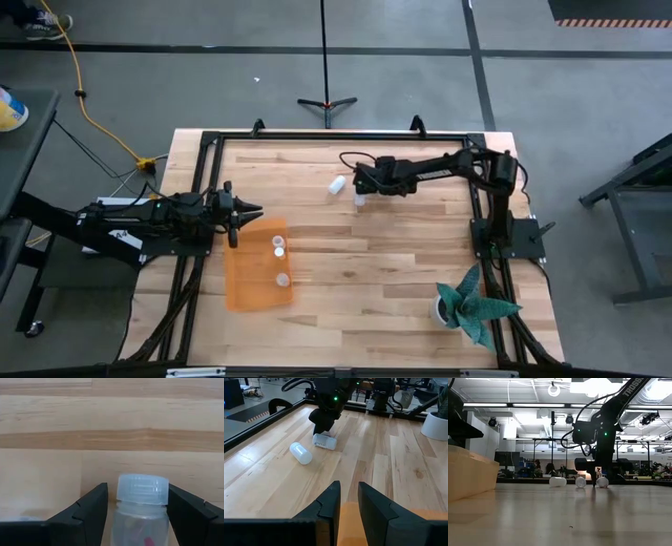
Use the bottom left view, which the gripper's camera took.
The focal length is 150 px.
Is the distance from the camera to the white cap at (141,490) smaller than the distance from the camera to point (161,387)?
yes
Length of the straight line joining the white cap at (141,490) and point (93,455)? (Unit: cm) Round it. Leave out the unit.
5
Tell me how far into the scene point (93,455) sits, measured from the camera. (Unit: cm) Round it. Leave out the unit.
12
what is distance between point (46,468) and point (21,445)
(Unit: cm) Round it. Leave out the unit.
3
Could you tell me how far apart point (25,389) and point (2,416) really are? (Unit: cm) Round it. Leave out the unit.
3
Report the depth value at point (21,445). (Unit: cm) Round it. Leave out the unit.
13
